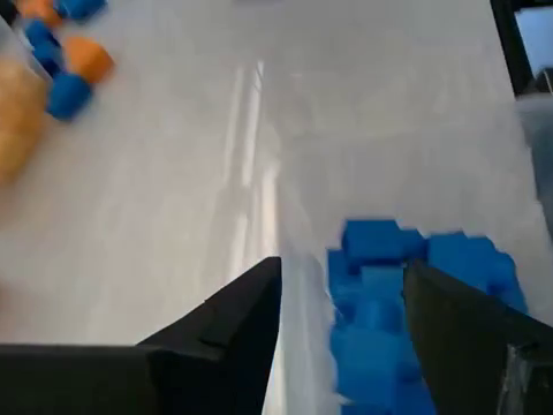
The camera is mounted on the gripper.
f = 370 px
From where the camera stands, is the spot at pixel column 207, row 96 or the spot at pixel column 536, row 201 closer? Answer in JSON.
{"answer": "spot at pixel column 536, row 201"}
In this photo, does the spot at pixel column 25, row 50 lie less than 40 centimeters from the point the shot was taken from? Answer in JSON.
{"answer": false}
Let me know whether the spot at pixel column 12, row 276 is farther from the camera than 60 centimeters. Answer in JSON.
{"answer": false}
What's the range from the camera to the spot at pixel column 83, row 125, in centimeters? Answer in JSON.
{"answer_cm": 48.5}
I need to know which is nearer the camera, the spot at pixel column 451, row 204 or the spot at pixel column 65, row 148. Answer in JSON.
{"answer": "spot at pixel column 451, row 204"}
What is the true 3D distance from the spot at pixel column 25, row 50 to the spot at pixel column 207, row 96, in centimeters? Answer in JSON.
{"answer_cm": 23.8}
